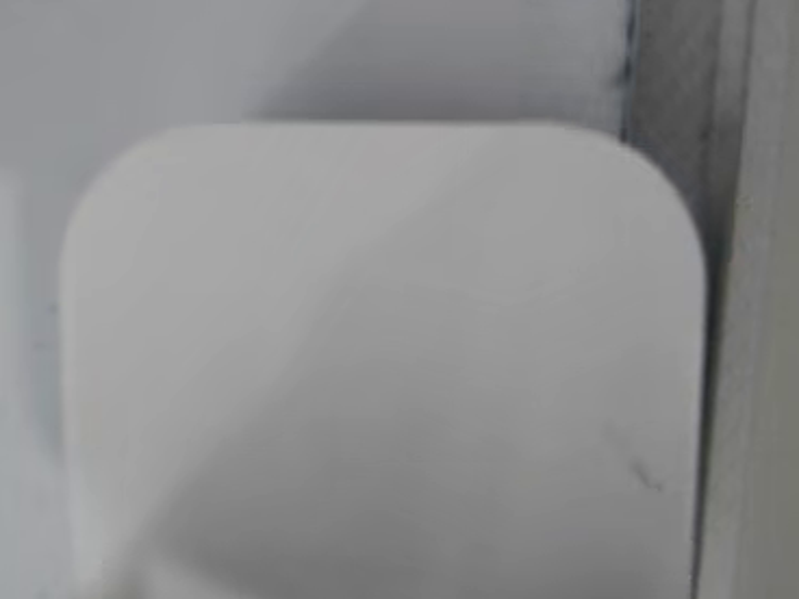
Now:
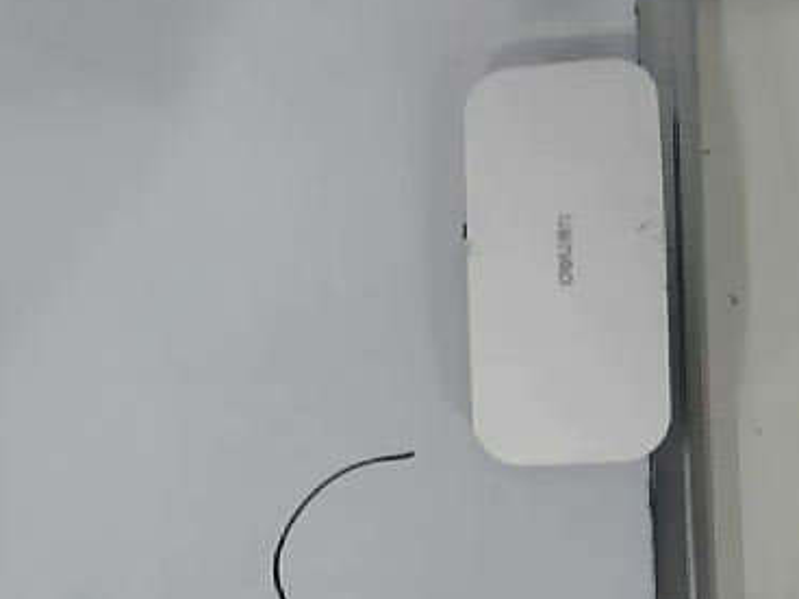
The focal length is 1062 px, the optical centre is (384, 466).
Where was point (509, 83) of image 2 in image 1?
[217, 184]
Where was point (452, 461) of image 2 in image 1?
out of view
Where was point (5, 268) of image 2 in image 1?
out of view
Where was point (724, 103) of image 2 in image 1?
out of view
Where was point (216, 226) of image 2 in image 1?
out of view
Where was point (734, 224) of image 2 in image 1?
out of view
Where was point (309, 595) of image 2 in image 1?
out of view
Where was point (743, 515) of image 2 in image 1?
out of view
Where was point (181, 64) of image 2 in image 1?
out of view
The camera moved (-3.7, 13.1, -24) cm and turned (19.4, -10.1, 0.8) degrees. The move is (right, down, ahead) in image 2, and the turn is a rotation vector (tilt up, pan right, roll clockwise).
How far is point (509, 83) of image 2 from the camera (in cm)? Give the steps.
Same point in image 1: (217, 184)
Lens distortion: small
Corrected for the turn = (217, 184) rotated by (-19.4, 10.1, -0.8) degrees = (408, 553)
Shift in y = 553 - 83 = 470 px
Pixels from centre = 553 - 466 = 87 px
Depth = (focal length * move down - pixels from centre * move ahead) / shift = (1062 * 13.1 - 87 * (-24)) / 470 = (13912.2 - (-2088)) / 470 = 16000.2 / 470 = 34.0 cm
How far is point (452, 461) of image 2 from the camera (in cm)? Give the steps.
Same point in image 1: out of view, so can't triangulate
Depth by eye ≈ 36.1 cm
